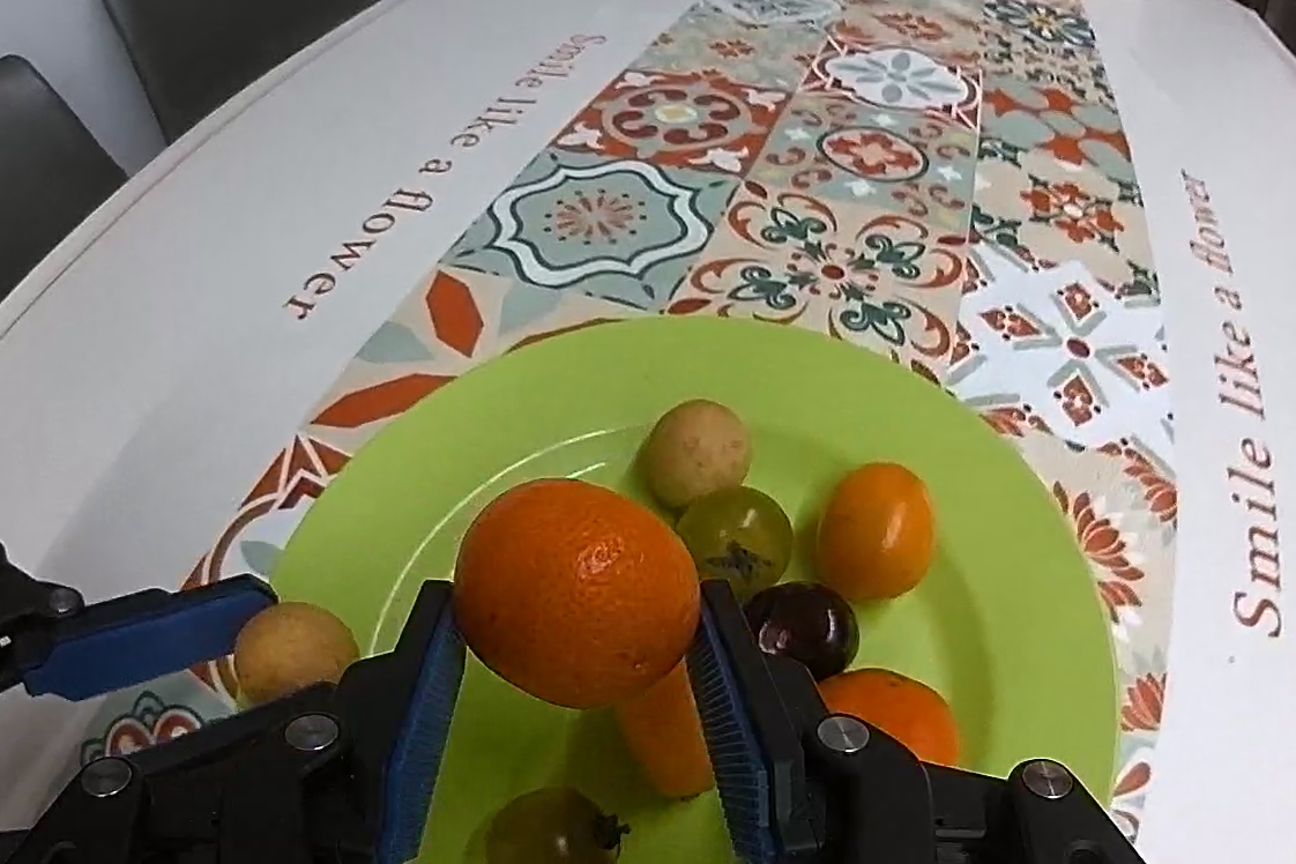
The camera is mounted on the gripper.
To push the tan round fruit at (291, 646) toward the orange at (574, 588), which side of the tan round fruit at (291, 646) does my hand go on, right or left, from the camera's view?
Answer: left
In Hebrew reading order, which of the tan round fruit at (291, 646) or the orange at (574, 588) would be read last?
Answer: the tan round fruit
